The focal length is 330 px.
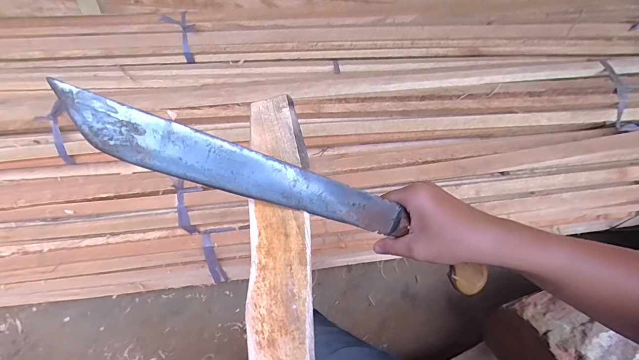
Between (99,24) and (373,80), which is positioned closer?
(373,80)

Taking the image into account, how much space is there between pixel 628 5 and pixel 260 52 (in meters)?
0.892

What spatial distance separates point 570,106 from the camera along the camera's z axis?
2.301 feet

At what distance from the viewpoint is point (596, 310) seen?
0.304 meters

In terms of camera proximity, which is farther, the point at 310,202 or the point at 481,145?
the point at 481,145

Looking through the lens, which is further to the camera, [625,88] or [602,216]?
[602,216]

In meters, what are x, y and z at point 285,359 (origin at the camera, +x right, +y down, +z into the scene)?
(-0.029, 0.154, 0.285)

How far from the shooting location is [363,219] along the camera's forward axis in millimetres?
330

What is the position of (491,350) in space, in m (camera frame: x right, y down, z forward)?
(0.394, 0.389, 0.758)

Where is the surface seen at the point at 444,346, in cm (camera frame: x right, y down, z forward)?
(32.4, 43.3, 86.2)

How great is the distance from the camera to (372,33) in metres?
0.823

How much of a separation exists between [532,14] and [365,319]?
0.885 meters

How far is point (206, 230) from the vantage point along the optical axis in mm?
781

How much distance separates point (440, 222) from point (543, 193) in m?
0.585

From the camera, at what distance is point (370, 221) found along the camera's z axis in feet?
1.091

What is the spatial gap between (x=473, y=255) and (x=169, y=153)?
0.281 meters

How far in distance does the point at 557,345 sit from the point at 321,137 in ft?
1.889

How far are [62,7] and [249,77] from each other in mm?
640

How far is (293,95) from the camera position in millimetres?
717

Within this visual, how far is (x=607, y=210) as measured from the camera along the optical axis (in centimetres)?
76.1

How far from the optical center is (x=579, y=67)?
2.469ft

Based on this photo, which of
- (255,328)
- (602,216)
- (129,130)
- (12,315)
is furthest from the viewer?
(12,315)

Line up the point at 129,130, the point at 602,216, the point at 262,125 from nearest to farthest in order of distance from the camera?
the point at 129,130 < the point at 262,125 < the point at 602,216
